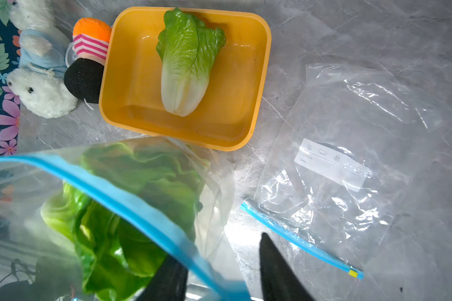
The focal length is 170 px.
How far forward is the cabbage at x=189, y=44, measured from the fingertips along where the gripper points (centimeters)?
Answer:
Around 28.5 centimeters
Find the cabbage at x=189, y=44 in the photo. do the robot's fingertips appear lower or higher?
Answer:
Lower
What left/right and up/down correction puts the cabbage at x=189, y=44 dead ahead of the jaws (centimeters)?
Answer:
Left by 5.5 centimeters and up by 10.6 centimeters
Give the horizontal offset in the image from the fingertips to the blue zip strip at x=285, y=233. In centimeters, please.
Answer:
Right by 13.7 centimeters
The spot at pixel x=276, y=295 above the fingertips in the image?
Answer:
No
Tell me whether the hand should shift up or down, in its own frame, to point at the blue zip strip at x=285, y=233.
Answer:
Down
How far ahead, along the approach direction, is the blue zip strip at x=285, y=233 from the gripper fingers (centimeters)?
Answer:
Around 17.9 centimeters
